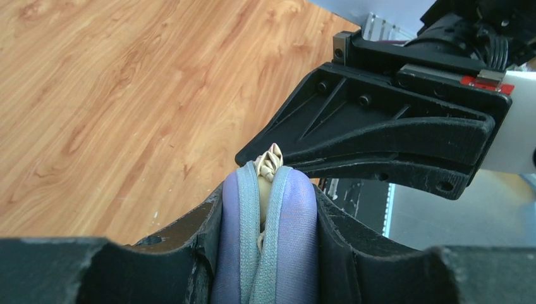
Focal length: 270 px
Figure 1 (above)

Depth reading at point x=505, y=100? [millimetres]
113 millimetres
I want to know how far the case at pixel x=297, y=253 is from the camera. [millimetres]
86 millimetres
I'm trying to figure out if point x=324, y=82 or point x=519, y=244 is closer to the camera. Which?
point x=324, y=82
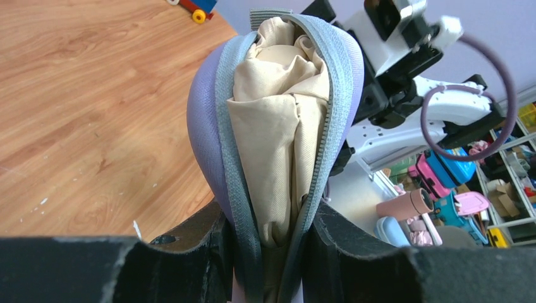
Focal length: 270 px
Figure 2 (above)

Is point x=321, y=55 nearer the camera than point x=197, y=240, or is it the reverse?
point x=197, y=240
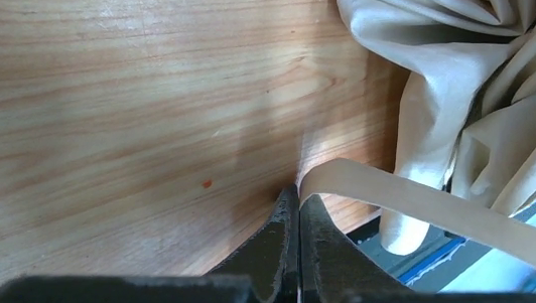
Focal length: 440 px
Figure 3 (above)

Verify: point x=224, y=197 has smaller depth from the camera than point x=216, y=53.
no
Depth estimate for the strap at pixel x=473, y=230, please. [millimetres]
116 millimetres
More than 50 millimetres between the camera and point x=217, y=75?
yes
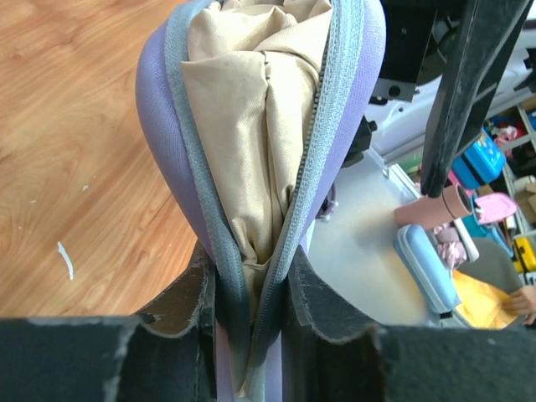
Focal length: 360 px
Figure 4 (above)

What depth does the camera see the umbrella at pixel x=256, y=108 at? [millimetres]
82 millimetres
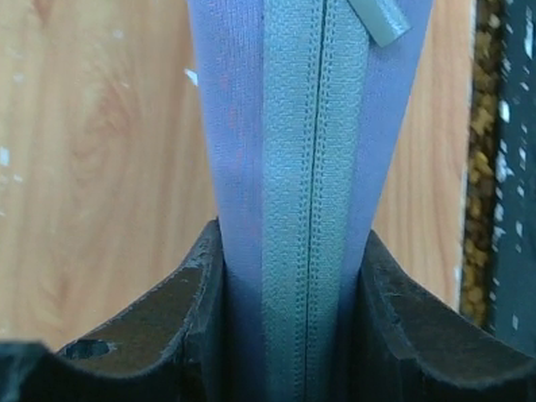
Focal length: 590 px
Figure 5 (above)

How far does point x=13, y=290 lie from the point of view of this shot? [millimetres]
275 millimetres
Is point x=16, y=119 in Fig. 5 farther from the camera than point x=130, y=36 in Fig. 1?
no
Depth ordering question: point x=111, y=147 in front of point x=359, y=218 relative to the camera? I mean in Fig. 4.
yes
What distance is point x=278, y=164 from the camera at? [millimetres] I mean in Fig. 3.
141 millimetres
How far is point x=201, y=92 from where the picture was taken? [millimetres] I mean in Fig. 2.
92 millimetres
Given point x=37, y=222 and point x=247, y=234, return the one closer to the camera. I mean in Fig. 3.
point x=37, y=222
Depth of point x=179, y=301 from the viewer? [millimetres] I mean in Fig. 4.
84 millimetres
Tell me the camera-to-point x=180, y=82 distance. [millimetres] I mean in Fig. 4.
85 millimetres
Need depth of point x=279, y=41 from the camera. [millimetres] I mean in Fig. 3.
115 millimetres
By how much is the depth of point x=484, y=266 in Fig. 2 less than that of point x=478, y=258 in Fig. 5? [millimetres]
199 millimetres
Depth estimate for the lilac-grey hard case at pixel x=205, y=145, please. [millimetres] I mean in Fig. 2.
91 millimetres
